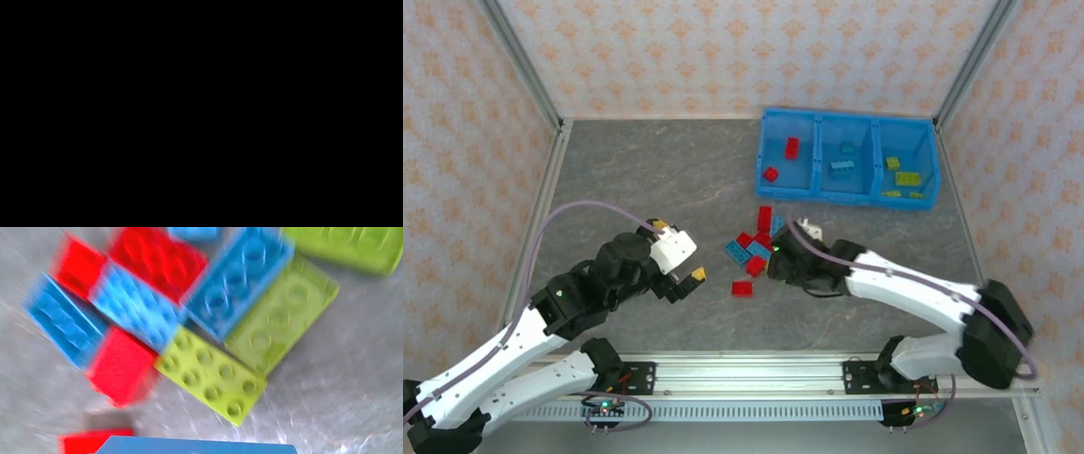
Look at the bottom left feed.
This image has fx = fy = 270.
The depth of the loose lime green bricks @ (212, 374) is 16.4 cm.
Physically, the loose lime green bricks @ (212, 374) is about 6.2 cm in length.
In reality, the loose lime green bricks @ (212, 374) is 3.2 cm wide.
